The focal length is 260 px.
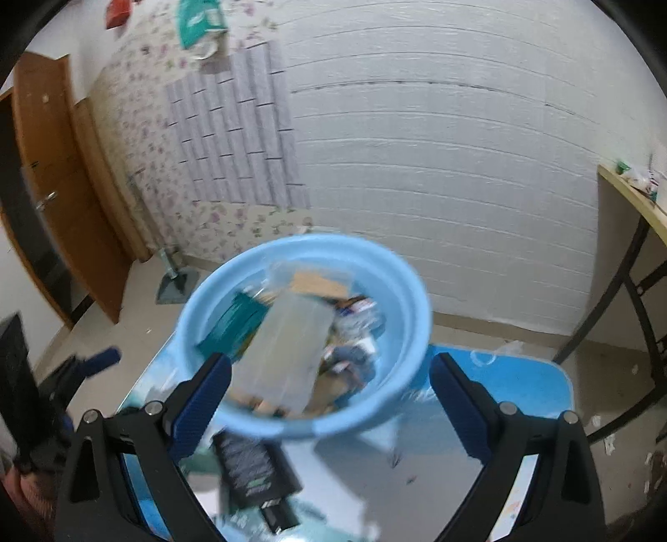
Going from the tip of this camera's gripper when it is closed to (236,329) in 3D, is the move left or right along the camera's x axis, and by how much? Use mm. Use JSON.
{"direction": "left", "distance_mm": 94}

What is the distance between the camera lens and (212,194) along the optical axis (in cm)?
99.5

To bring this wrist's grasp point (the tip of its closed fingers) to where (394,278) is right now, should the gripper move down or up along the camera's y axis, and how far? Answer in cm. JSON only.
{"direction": "up", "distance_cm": 4.0}

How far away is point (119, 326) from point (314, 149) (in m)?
1.526

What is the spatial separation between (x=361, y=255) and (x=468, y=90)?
51.3 cm

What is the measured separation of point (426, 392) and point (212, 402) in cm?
23.6

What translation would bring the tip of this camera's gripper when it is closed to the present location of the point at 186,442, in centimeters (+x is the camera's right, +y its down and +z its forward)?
(-4.8, 1.5, -6.8)

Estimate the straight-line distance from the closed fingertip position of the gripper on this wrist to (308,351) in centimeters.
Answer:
8.5

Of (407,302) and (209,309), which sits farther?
(209,309)

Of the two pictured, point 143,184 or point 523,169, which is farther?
point 143,184

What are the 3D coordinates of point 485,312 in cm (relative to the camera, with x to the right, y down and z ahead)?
(57.2, 11.2, 81.4)

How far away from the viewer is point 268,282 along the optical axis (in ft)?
1.018

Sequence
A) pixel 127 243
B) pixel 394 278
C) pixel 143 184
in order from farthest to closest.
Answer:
pixel 127 243 → pixel 143 184 → pixel 394 278

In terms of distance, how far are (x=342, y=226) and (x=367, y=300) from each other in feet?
1.944

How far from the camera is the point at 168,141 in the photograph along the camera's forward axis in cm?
86.8

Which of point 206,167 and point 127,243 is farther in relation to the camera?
point 127,243

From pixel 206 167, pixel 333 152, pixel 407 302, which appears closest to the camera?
pixel 407 302

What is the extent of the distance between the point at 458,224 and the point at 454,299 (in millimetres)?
307

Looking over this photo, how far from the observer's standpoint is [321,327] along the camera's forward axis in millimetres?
235

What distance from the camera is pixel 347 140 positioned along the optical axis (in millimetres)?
633

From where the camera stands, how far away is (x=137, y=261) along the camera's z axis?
5.593 feet

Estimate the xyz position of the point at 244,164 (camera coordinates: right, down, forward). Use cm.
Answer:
(-31.1, -42.7, 82.3)

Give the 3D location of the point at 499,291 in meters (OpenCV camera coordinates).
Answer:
(0.571, 0.032, 0.732)

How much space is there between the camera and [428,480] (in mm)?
174

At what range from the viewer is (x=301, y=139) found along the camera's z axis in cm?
68.2

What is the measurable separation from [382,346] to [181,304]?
1309 mm

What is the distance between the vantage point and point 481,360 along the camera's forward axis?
0.264 m
